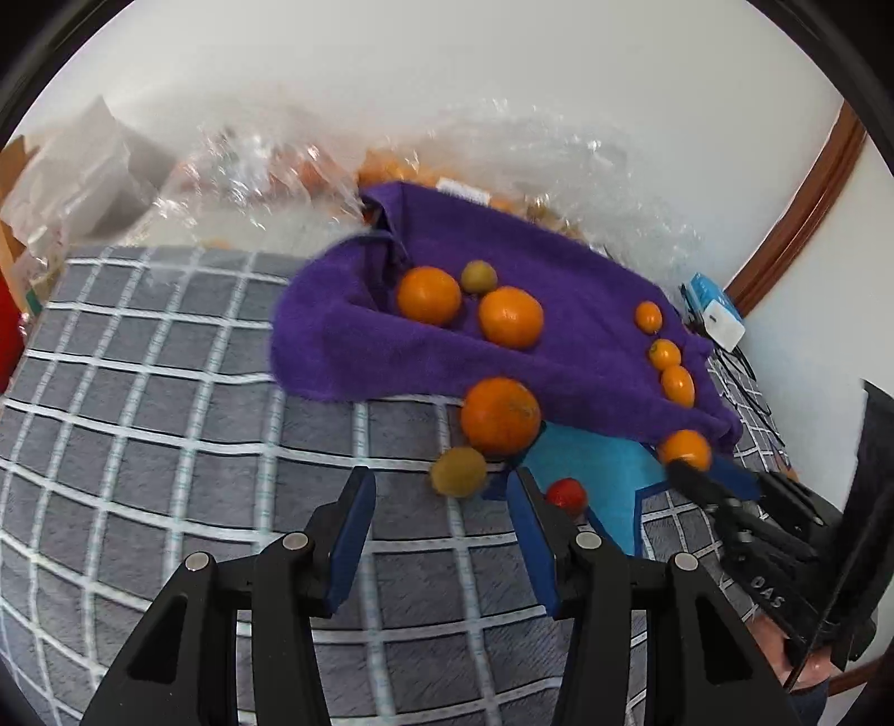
**If someone blew on the blue cloth located at column 604, row 475 from the side facing the middle of the photo, which way would it drift in the image, left or right?**
right

**If you cut the picture in two and binned the half with the part of the blue-and-white box located at column 718, row 310, which half, left or right, did you bin?**
right

**Sharing only one half of the picture, left or right, which half would mostly leave out the blue-and-white box located at column 718, row 310?**
left

**Suppose the lens faces south horizontally: is the blue cloth located at column 604, row 475 more to the east or west of the image centre?**
west

